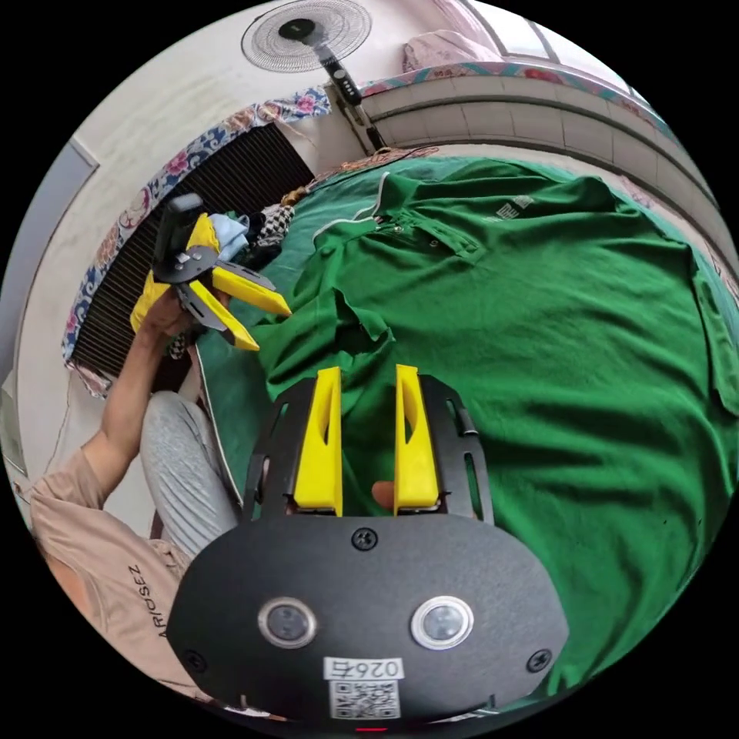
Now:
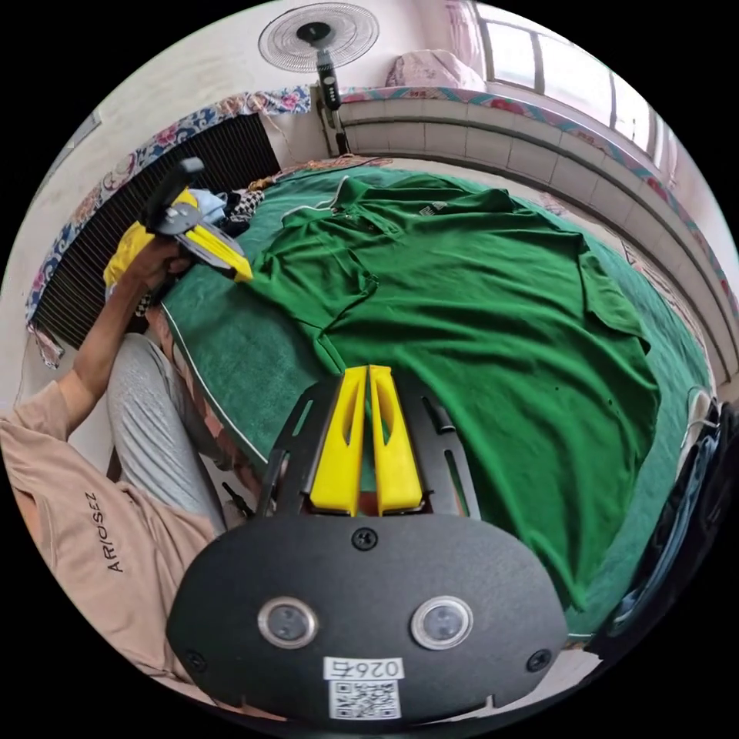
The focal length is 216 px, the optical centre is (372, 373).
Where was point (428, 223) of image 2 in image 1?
[518, 233]
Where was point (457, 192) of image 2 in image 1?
[539, 181]
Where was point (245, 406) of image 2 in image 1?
hidden
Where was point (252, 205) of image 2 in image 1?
[281, 224]
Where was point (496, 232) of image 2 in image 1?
[604, 243]
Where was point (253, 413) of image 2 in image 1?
hidden
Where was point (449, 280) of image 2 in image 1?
[566, 342]
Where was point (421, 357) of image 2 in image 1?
[522, 496]
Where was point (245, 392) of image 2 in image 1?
hidden
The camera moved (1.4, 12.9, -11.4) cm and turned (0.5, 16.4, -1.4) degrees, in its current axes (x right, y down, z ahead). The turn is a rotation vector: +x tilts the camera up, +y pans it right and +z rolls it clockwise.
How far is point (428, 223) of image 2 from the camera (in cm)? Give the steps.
Match in image 1: (518, 233)
Lens distortion: too large to triangulate
Depth: about 37.8 cm
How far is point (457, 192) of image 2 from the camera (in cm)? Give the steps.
Match in image 1: (539, 181)
Lens distortion: too large to triangulate
Depth: about 42.1 cm
